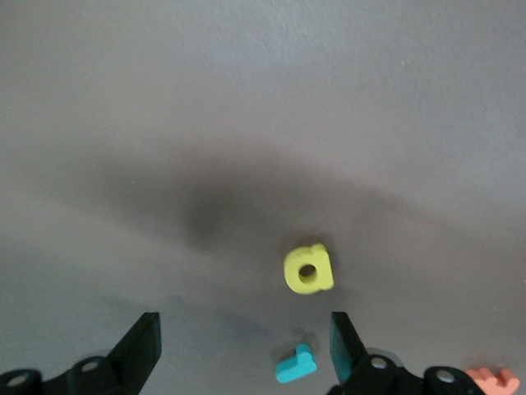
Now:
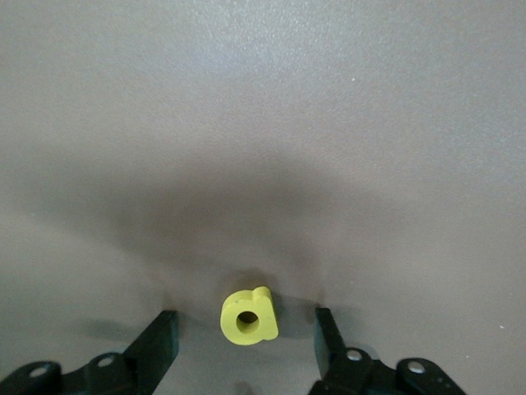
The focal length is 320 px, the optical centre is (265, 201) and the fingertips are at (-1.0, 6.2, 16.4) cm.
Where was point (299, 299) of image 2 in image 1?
[351, 254]
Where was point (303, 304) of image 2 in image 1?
[355, 258]
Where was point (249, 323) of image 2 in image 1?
[309, 274]
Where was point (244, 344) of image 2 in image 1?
[304, 293]
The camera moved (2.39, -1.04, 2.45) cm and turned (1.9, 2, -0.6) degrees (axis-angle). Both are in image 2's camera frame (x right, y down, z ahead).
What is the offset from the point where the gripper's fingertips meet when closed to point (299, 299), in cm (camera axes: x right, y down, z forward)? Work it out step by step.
In image 1: (351, 254)
Lens distortion: small
With the camera's turn undone = (351, 254) rotated by (-1.9, -2, 0.6) degrees = (339, 265)
Disparity in x = 339 - 299 = 40 px
Pixels from centre = 339 - 265 = 74 px
Depth = (focal length × move right - pixels from centre × move ahead) / disparity = (320 × 2.39 - 74 × 2.45) / 40 = (764.8 - 181.3) / 40 = 583.5 / 40 = 14.6 cm
Right of the camera = (x - centre x) × depth / focal length = (299 - 265) × 14.6 / 320 = 1.6 cm
Down from the camera = (y - centre y) × depth / focal length = (299 - 201) × 14.6 / 320 = 4.5 cm
From the fingertips = (right, down, depth) - fingertips = (1.6, 4.5, 14.6) - (-1.0, 6.2, 16.4) = (2.6, -1.7, -1.8) cm
Is that point where the fingertips would close? no
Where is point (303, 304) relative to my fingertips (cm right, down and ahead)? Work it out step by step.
In image 1: (355, 258)
Lens distortion: small
With the camera's turn undone = (355, 258) rotated by (-1.9, -2, 0.6) degrees = (343, 269)
Disparity in x = 343 - 303 = 40 px
Pixels from centre = 343 - 265 = 78 px
Depth = (focal length × move right - pixels from centre × move ahead) / disparity = (320 × 2.39 - 78 × 2.45) / 40 = (764.8 - 191.1) / 40 = 573.7 / 40 = 14.3 cm
Right of the camera = (x - centre x) × depth / focal length = (303 - 265) × 14.3 / 320 = 1.7 cm
Down from the camera = (y - centre y) × depth / focal length = (304 - 201) × 14.3 / 320 = 4.6 cm
From the fingertips = (right, down, depth) - fingertips = (1.7, 4.6, 14.3) - (-1.0, 6.2, 16.4) = (2.7, -1.6, -2.1) cm
Is that point where the fingertips would close? maybe
